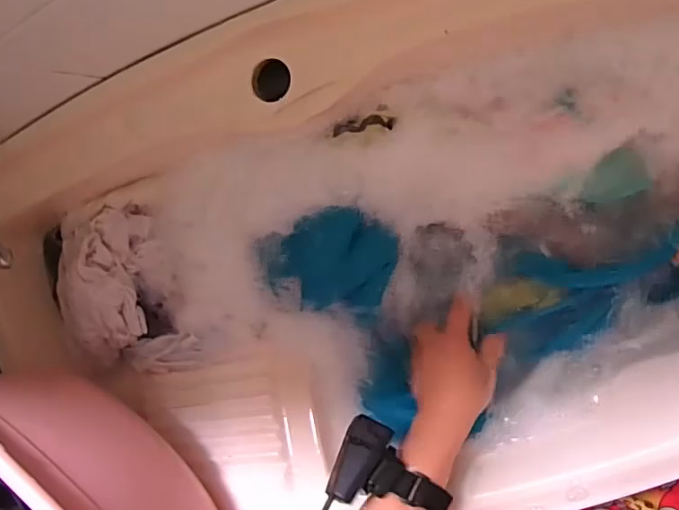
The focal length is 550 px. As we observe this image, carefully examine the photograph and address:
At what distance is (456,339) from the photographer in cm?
49.6

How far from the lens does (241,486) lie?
54.1 centimetres

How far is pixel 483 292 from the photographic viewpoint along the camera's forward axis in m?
0.507

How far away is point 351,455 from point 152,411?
1.022 ft

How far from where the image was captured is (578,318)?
50.0 cm

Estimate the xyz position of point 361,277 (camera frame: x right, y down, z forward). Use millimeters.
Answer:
(21, 22, 527)

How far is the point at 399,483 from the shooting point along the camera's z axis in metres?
0.399

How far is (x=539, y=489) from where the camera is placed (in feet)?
1.431

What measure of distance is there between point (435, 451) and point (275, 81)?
318mm

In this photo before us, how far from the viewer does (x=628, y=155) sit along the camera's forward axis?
469 mm

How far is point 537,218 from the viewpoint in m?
0.490

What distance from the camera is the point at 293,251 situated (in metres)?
0.524

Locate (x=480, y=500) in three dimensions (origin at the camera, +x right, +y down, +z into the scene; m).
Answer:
(0.112, 0.224, 0.451)

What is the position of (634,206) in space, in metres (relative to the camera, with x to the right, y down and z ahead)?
(0.274, -0.042, 0.462)

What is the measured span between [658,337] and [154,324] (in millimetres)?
529

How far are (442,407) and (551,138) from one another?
255mm

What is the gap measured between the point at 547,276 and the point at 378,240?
16.4 centimetres
